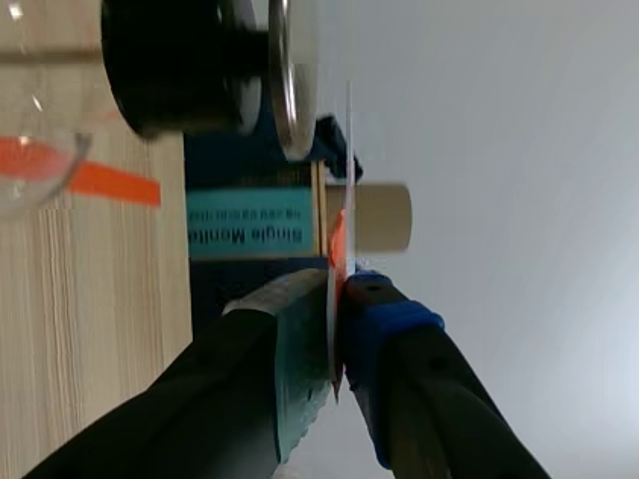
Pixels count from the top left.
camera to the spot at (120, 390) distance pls 15.4 in
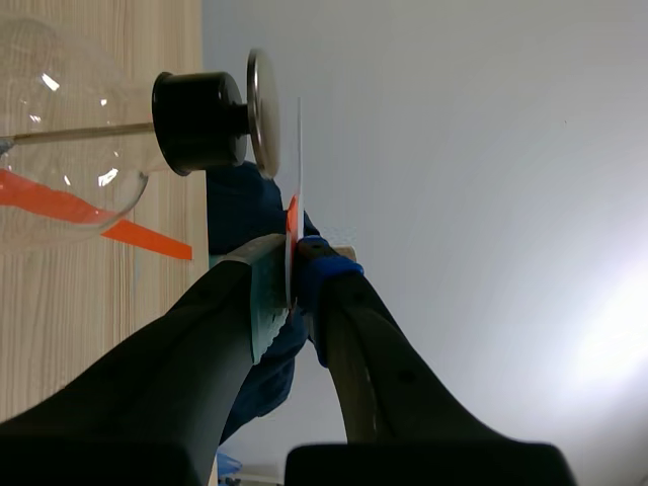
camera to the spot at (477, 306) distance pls 51.2 in
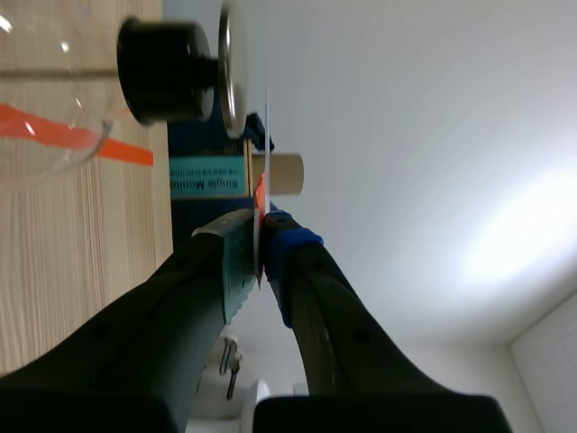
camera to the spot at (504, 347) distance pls 91.9 in
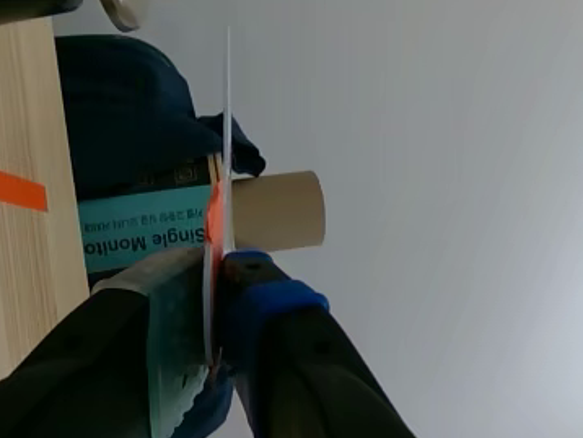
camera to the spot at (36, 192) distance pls 17.4 in
